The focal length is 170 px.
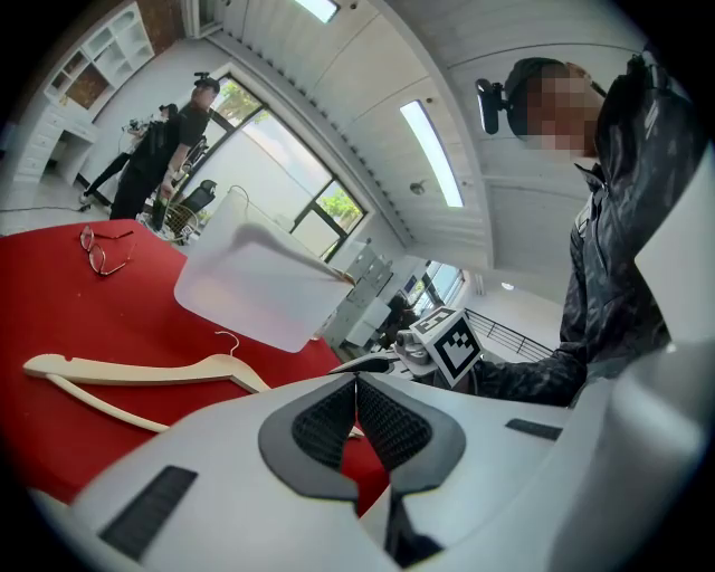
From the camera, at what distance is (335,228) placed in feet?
9.226

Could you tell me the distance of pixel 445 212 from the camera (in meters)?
2.236

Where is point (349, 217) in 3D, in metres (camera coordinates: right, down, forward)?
(-0.155, -1.286, 2.888)

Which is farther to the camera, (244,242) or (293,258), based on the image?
(293,258)

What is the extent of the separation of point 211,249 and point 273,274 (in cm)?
12.2

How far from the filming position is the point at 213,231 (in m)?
0.224

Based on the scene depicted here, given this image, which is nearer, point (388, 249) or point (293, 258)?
point (293, 258)

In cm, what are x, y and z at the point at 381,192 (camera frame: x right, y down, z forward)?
(41.6, -166.4, 266.3)

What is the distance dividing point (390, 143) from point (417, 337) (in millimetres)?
2468

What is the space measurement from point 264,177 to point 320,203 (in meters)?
0.964

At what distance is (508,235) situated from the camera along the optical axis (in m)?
1.689

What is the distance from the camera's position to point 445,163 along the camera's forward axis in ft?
3.970

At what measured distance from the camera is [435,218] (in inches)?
97.48

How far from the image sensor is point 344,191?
2686 millimetres

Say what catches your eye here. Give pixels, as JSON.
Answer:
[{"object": "hanger", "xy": [134, 374]}]

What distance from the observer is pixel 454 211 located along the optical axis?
82.71 inches

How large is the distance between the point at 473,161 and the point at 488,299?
16.564ft

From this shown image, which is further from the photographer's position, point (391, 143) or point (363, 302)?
point (363, 302)
